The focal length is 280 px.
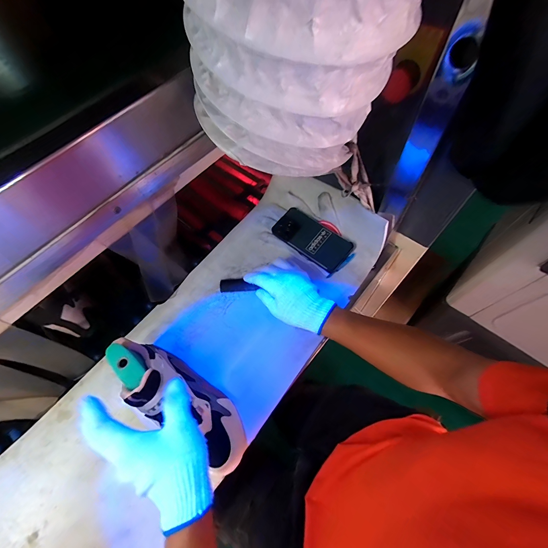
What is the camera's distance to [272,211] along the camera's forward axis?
0.637 meters

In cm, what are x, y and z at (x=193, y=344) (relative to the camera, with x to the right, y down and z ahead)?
(-15.1, 13.3, 52.5)

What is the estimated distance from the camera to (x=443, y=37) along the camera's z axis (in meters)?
0.290

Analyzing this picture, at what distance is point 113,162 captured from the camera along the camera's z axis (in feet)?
2.072

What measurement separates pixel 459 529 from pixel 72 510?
1.701ft

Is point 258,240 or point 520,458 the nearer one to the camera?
point 520,458

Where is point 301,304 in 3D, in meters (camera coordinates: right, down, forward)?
(0.047, 0.052, 0.475)

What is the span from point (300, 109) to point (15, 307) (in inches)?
16.46

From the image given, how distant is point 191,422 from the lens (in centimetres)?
33.1

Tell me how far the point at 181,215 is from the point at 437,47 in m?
0.583

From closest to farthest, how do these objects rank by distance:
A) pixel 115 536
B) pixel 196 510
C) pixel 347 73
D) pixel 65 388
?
pixel 347 73, pixel 196 510, pixel 115 536, pixel 65 388

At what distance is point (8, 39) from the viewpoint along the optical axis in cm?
61.1

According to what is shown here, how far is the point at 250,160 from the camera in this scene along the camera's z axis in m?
0.342

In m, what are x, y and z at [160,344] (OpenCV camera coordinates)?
(-0.212, 0.132, 0.519)

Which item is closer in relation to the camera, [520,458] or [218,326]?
[520,458]

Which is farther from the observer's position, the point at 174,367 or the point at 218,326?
the point at 218,326

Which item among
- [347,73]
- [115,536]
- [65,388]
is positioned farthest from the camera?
[65,388]

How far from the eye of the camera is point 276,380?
1.629 feet

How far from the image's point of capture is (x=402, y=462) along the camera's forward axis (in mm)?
363

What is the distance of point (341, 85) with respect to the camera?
24.1 centimetres

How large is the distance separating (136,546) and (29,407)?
0.914 ft

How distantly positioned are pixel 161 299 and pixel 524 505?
560 millimetres

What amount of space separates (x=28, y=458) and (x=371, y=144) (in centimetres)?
74.7
